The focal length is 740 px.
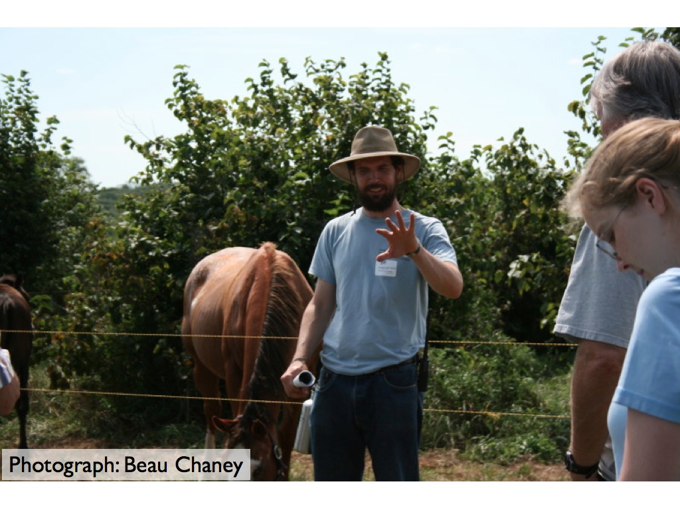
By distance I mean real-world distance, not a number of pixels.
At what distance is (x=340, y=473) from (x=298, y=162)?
14.7 ft

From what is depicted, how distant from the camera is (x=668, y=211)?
115 cm

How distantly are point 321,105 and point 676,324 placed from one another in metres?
6.50

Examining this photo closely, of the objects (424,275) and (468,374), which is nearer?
(424,275)

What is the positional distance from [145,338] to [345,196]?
7.78ft

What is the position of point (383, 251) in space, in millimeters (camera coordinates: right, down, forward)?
(184, -15, 3105)

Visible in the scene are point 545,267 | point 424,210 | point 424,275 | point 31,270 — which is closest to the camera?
point 424,275

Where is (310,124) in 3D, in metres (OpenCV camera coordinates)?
(-0.29, -1.28, 7.20)

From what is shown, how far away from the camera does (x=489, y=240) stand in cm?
759

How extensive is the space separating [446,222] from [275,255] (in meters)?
2.32

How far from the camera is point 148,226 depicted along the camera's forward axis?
7.34 metres

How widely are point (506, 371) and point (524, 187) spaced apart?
1666 mm

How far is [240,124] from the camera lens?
737 centimetres

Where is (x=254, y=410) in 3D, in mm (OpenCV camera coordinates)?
(-480, 865, 4105)

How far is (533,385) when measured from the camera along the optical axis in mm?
6648

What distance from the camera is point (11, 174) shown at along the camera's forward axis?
9.52 meters

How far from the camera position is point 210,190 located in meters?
7.18

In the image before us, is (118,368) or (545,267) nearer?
(545,267)

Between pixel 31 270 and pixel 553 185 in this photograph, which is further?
pixel 31 270

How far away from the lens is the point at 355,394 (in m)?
2.97

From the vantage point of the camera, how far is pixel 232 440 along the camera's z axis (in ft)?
13.1

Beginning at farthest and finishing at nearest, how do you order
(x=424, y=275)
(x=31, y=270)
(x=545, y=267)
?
1. (x=31, y=270)
2. (x=545, y=267)
3. (x=424, y=275)

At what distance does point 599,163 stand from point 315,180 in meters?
5.79
